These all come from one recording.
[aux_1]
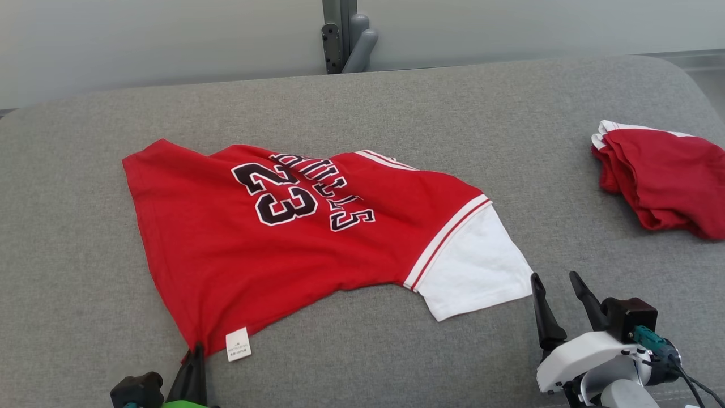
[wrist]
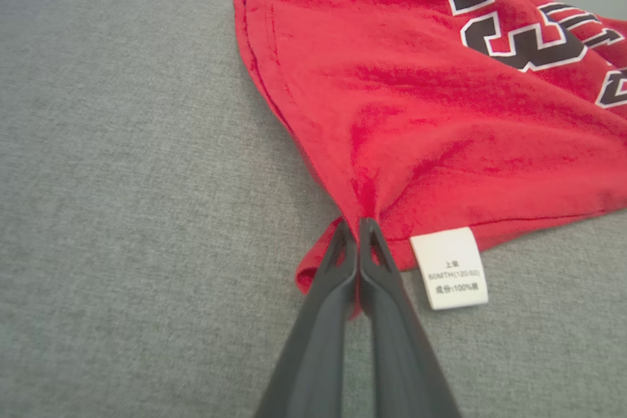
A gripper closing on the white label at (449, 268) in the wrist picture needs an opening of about 2.4 cm.
